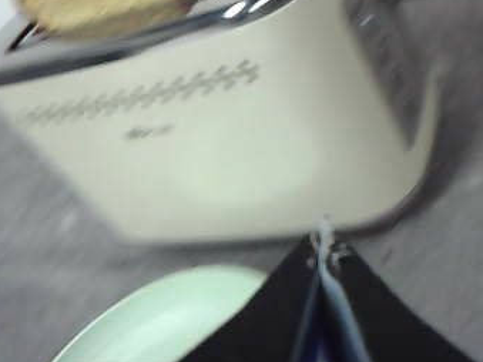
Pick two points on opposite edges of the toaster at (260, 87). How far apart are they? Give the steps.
True size ≈ 24.0 cm
Opposite edges: (68, 181), (401, 20)
Size in the image = √((401 − 68)² + (181 − 20)²) = 370 px
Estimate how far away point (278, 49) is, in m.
0.309
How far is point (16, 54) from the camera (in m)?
0.371
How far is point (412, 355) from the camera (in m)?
0.084
